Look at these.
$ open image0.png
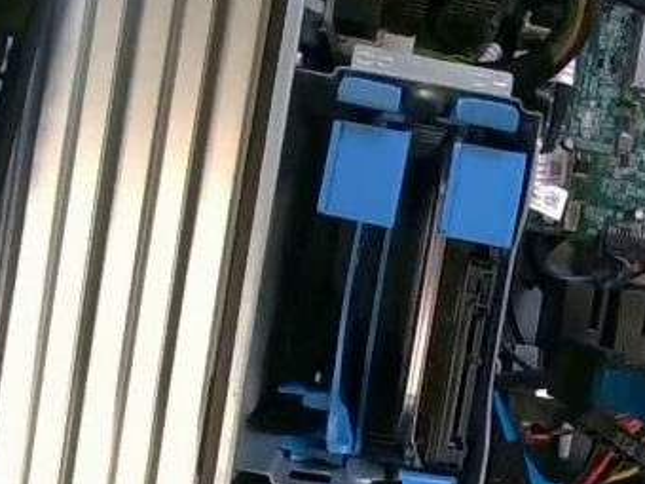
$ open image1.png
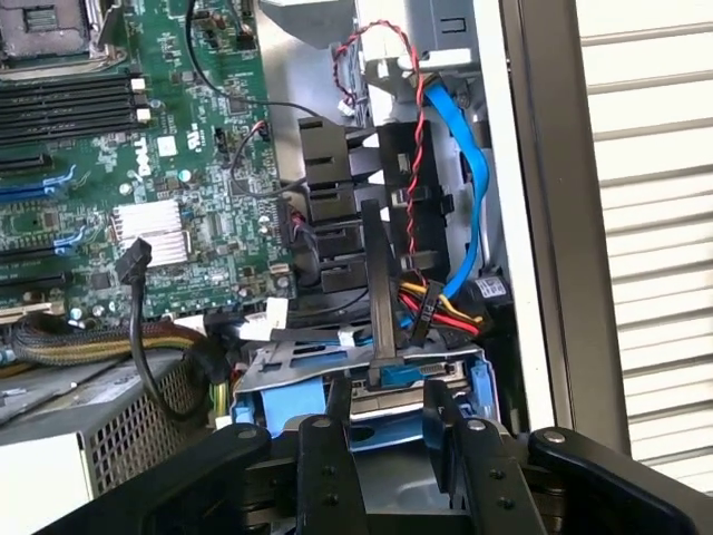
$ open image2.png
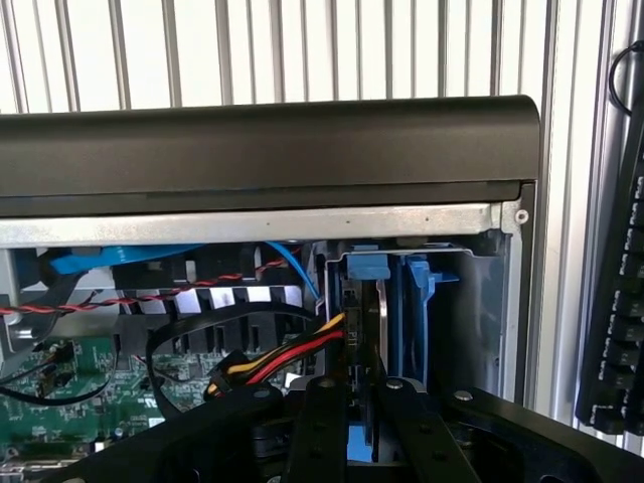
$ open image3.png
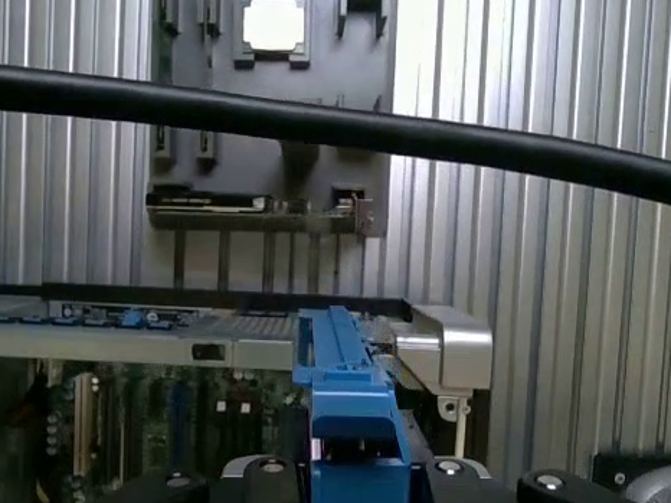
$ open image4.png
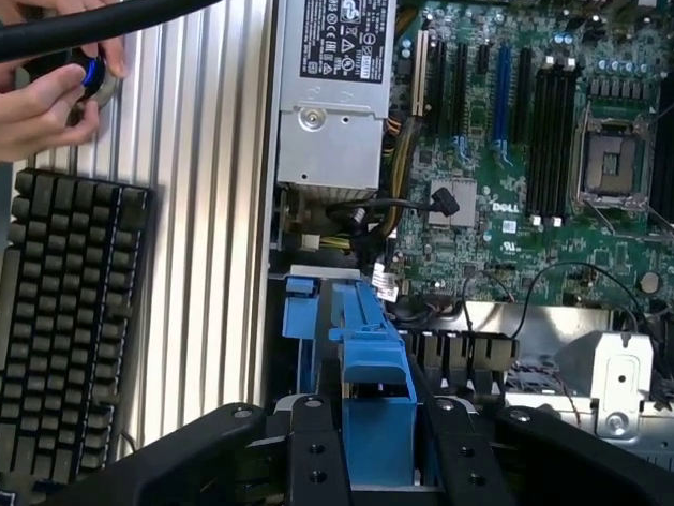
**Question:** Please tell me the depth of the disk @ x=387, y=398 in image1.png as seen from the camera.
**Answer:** ~19.8 cm

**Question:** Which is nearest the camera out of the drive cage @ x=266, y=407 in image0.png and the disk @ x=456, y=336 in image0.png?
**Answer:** the disk

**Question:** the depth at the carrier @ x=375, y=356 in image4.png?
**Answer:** ~12.0 cm

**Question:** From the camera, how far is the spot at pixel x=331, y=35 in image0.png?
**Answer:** ~22.5 cm

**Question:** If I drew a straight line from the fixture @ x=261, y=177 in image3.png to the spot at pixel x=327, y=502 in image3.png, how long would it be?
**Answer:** ~39.4 cm

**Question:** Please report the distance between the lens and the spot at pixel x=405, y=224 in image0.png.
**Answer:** ~23.6 cm

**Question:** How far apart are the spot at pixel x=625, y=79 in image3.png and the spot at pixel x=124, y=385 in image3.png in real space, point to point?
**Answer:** ~51.1 cm

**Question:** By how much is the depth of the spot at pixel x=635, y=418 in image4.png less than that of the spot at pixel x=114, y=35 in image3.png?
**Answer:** 14.8 cm

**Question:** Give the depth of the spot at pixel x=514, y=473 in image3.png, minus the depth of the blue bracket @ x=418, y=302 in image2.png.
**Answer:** 31.6 cm

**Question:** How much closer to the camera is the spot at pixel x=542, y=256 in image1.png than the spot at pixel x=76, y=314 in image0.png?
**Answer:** 19.5 cm

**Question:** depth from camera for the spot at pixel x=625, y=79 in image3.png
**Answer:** ~51.3 cm

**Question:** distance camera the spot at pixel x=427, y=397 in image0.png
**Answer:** ~21.0 cm

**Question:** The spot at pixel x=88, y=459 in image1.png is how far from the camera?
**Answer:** ~17.5 cm

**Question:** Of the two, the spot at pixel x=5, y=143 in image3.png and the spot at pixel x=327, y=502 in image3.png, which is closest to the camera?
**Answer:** the spot at pixel x=327, y=502 in image3.png

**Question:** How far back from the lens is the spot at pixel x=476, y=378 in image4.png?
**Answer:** ~33.8 cm

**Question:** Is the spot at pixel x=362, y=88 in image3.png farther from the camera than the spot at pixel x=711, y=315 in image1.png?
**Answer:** yes

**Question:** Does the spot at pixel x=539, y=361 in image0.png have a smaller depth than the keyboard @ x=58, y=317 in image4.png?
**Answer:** yes

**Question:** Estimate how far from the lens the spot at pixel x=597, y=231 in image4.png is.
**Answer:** ~41.8 cm

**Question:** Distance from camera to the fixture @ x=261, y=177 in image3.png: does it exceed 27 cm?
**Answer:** yes

